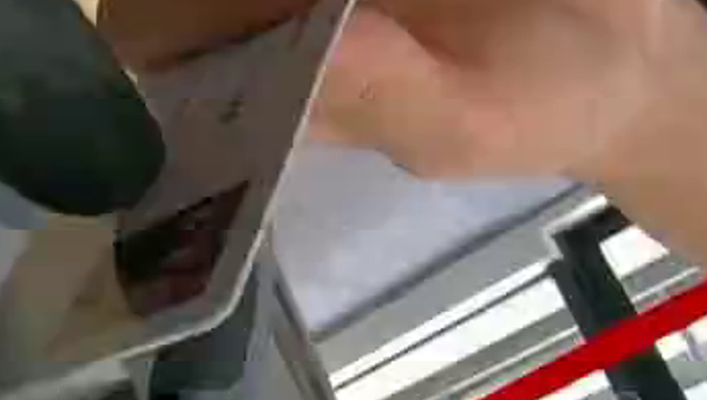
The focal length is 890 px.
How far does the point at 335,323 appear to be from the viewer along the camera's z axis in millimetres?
3511

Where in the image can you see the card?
(156, 245)

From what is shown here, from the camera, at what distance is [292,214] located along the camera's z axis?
2616 mm

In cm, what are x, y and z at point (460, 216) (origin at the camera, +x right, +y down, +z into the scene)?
(33.9, 6.2, 313.1)

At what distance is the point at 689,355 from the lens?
365.7 centimetres

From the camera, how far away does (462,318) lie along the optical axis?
3.619 m

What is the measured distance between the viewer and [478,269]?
11.247 feet

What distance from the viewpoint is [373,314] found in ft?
11.645

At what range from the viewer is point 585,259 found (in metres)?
3.492

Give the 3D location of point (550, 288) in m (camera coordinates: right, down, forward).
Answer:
(0.735, 0.350, 3.633)

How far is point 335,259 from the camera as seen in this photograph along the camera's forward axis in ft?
9.875
